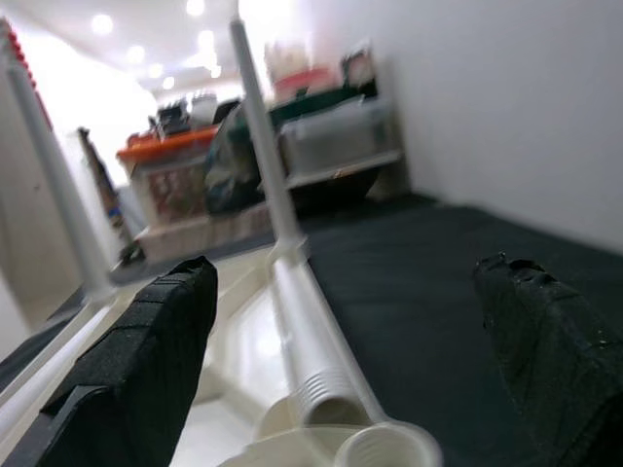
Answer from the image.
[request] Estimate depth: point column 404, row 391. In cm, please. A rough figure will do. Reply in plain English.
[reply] Looking through the camera, point column 404, row 391 is about 29 centimetres away.
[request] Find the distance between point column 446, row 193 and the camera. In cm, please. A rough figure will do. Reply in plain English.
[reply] The estimated depth of point column 446, row 193 from the camera is 80 centimetres.
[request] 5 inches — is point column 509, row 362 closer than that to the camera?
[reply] Yep.
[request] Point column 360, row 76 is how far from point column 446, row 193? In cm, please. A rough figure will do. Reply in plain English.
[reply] Straight-line distance, point column 446, row 193 to point column 360, row 76: 37 centimetres.
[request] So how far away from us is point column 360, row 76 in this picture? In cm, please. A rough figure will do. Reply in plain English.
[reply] From the lens, point column 360, row 76 is about 96 centimetres away.
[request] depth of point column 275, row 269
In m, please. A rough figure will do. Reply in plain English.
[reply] Point column 275, row 269 is at a depth of 0.58 metres.
